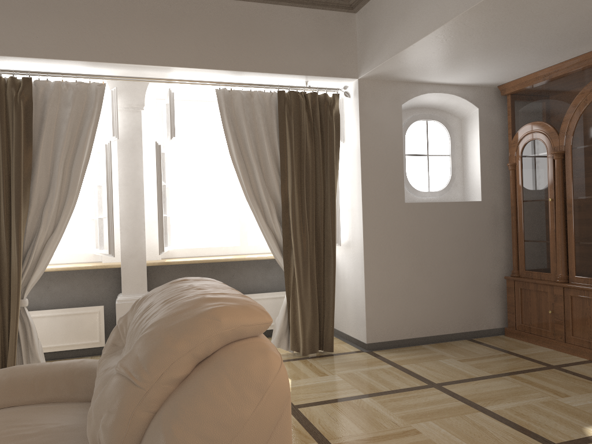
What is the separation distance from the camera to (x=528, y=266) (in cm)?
451

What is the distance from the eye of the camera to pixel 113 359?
1.85 m

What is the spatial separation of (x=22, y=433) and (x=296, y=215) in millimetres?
2822

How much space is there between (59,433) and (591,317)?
3.73 m

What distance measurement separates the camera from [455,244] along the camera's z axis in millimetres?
4628

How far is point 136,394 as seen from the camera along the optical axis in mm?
1277

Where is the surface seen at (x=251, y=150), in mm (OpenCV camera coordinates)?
(-366, -588, 4185)

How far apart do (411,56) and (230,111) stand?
1476 millimetres

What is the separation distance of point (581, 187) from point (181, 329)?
12.0 ft

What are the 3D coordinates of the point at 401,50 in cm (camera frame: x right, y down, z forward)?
(75, -123, 366)

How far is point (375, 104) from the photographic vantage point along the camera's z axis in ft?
14.4

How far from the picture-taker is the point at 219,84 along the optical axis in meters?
4.12

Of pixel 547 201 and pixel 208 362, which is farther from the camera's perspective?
pixel 547 201

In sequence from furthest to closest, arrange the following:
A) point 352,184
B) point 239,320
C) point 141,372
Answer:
1. point 352,184
2. point 239,320
3. point 141,372

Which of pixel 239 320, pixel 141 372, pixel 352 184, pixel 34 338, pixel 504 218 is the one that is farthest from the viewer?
pixel 504 218

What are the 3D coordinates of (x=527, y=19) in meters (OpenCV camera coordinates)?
(1.41, -1.24, 3.13)

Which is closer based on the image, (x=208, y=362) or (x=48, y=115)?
(x=208, y=362)

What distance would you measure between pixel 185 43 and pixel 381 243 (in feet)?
7.37

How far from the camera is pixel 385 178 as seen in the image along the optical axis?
441 centimetres

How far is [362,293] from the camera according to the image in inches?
173

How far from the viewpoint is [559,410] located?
2888 millimetres

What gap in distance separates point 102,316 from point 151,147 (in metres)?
1.55

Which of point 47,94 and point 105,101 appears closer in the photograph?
point 47,94
